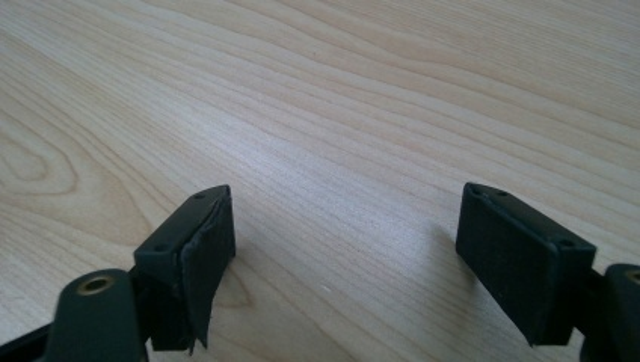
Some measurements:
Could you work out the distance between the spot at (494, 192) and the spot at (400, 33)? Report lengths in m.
0.111
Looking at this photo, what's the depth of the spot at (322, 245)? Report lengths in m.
0.111
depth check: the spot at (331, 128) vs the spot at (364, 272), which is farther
spot at (331, 128)
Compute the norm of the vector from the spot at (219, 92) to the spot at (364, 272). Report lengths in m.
0.097
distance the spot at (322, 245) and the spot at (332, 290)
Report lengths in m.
0.015
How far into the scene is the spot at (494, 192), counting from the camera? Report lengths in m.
0.083
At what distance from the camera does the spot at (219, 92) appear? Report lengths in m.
0.143
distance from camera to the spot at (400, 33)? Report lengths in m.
0.163
